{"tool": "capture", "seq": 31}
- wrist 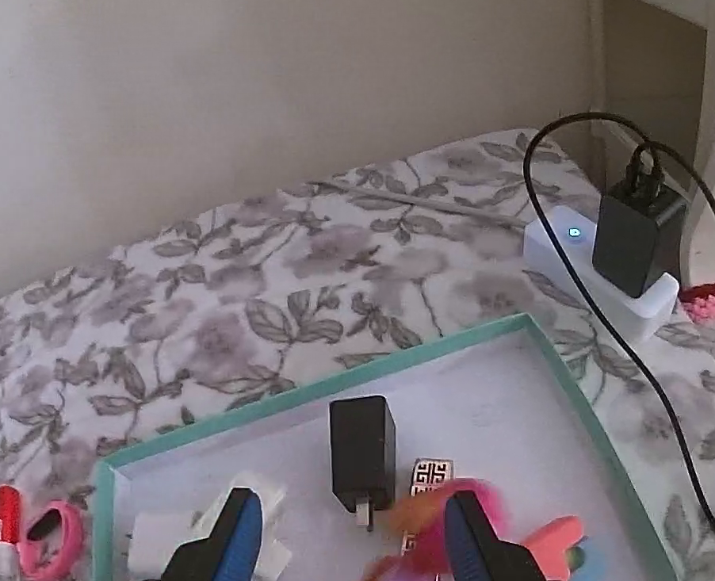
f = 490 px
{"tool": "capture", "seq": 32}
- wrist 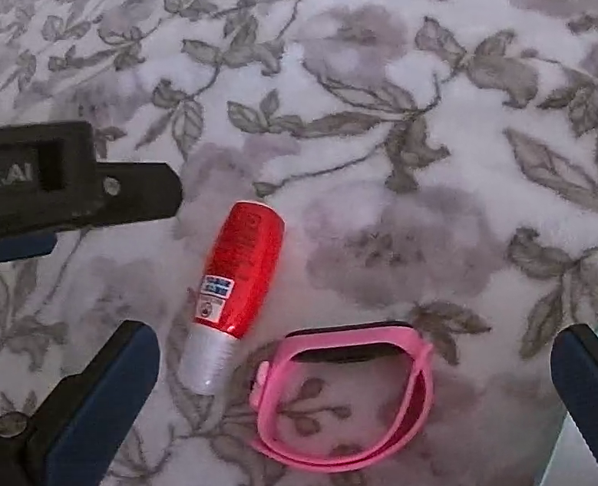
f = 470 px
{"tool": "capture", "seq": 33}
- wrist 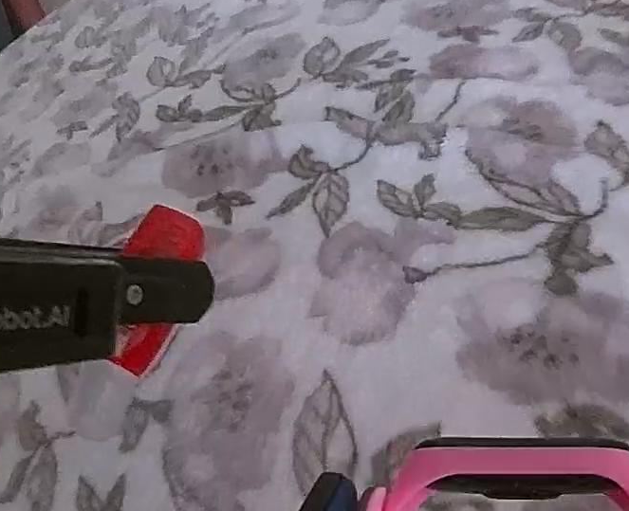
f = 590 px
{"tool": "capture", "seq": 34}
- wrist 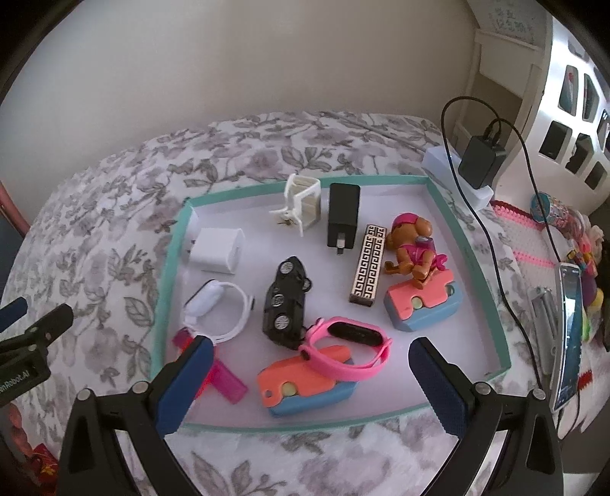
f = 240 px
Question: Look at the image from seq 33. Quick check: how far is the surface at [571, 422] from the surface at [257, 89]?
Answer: distance from the surface at [571, 422] to the surface at [257, 89] is roughly 28.5 cm

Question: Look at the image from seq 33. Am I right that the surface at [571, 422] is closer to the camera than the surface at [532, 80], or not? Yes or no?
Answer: Yes.

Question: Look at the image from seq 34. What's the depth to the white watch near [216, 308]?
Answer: The estimated depth of the white watch near [216, 308] from the camera is 19.7 cm.

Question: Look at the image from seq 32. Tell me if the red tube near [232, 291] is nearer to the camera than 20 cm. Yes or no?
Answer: Yes.

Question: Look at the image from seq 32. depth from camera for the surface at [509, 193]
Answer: The range from the camera to the surface at [509, 193] is 17.1 cm.

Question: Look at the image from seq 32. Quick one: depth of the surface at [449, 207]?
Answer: Seen from the camera, the surface at [449, 207] lies at a depth of 17.7 cm.

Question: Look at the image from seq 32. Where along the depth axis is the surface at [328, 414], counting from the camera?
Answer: The z-distance from the camera to the surface at [328, 414] is 15.8 cm.

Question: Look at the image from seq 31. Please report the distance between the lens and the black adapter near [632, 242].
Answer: The black adapter near [632, 242] lies at roughly 24.8 cm from the camera.

